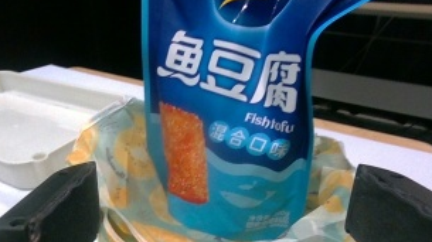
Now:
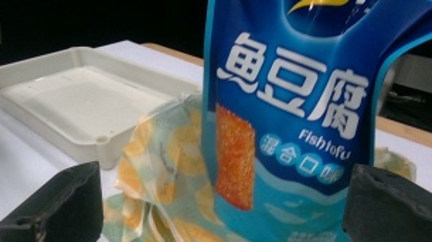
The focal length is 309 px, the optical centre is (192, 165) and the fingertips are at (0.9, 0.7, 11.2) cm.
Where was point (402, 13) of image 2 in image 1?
out of view
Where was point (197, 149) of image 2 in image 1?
[145, 152]
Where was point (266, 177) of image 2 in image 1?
[219, 164]
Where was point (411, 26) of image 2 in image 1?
[328, 5]
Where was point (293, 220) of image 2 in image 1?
[250, 203]
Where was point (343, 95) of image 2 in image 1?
[280, 74]
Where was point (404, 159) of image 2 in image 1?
[332, 139]
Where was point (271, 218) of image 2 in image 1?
[228, 206]
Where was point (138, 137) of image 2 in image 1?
[81, 145]
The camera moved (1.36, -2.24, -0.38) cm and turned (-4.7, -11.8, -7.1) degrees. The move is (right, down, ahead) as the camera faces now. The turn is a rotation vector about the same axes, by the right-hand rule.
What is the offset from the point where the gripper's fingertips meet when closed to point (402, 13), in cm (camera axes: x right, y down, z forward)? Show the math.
Same point in image 1: out of view, so can't triangulate
Estimated depth ~ 15.3 cm
Right of the camera ~ 10.6 cm
Down from the camera ~ -7.6 cm
Offset = (right, down, depth) - fingertips = (10.6, -7.6, 15.3) - (0.9, 0.7, 11.2) = (9.7, -8.3, 4.1) cm
Between the fingers? no
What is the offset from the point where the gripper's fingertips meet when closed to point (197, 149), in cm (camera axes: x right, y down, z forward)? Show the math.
Same point in image 1: (145, 152)
Lens distortion: small
Without the rotation = (145, 152) rotated by (4.7, 11.8, 7.1) degrees = (212, 125)
Parallax in y = 125 - 149 = -24 px
Pixels from centre = 125 - 165 = -40 px
Depth = (focal length * move down - pixels from centre * move ahead) / parallax = (309 * (-2.24) - (-40) * (-0.38)) / (-24) = (-692.16 - 15.2) / (-24) = -707.36 / (-24) = 29.5 cm
Right of the camera = (x - centre x) * depth / focal length = (197 - 192) * 29.5 / 309 = 0.5 cm
Down from the camera = (y - centre y) * depth / focal length = (149 - 165) * 29.5 / 309 = -1.5 cm
Offset = (right, down, depth) - fingertips = (0.5, -1.5, 29.5) - (0.9, 0.7, 11.2) = (-0.4, -2.2, 18.3) cm
Between the fingers? no
